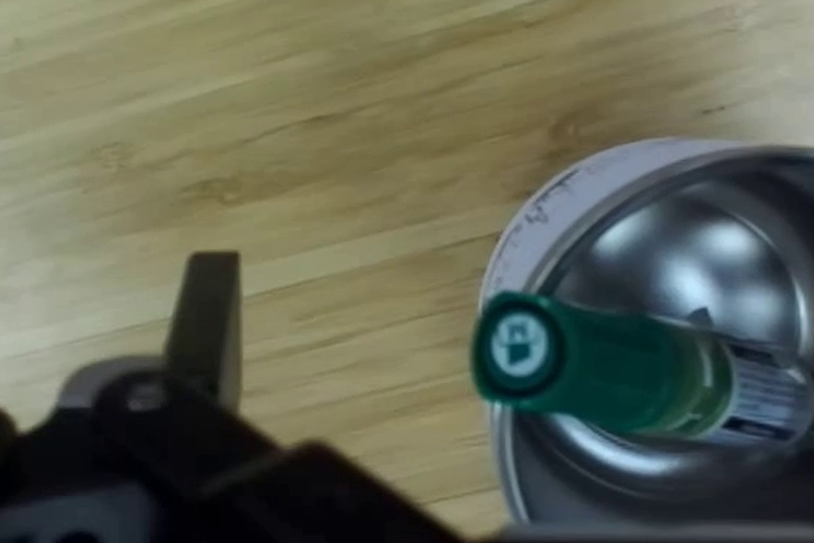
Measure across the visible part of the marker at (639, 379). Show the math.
Actual size ≈ 1.8 cm
Endpoints: (628, 440), (651, 314)
Size in the image = sqrt((651 - 628)^2 + (440 - 314)^2) = 128 px
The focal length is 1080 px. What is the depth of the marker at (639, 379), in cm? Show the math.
Depth = focal length * actual size / size in the image = 1080 * 1.8 / 128 = 15.2 cm
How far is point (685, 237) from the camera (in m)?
0.24
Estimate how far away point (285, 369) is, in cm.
26.1
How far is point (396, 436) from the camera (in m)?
0.26
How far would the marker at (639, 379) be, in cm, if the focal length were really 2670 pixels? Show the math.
Depth = focal length * actual size / size in the image = 2670 * 1.8 / 128 = 37.5 cm
